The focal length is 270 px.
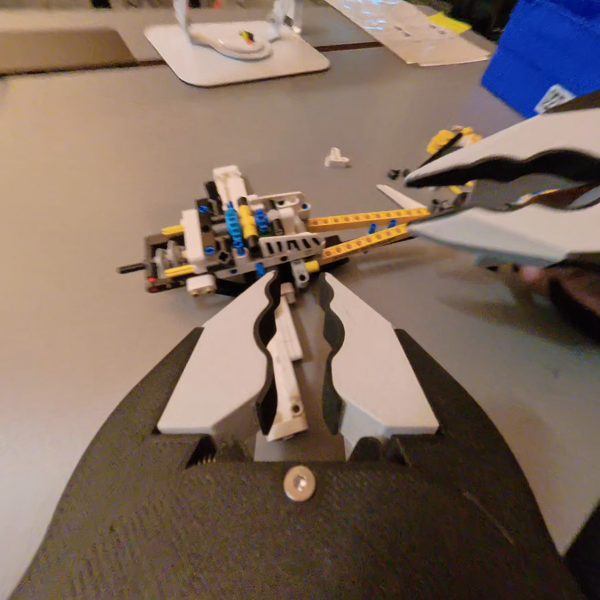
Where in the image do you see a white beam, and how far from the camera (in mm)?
[286, 356], 169 mm

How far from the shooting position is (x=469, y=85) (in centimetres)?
43.7

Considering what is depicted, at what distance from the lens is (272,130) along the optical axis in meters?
0.308

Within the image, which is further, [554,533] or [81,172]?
[81,172]

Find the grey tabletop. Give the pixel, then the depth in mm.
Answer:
(90, 150), 254 mm

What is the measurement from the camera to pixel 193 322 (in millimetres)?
184

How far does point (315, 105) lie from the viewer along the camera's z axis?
34.7 cm

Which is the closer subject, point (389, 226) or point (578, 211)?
point (578, 211)

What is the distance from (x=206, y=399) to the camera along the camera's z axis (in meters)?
0.070

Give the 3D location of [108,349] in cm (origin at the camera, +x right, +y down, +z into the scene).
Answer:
(-12.0, 3.1, 16.8)

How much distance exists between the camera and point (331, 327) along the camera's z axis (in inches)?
4.15

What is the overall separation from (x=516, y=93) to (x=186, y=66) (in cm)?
47.9

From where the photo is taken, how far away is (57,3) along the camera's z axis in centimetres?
191.6

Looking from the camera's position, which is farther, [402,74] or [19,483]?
[402,74]

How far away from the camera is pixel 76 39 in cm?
34.9

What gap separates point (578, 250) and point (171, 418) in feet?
0.534

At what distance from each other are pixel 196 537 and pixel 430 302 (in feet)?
0.715

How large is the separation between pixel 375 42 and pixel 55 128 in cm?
52.0

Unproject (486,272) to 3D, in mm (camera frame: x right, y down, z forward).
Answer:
(172, -25, 242)
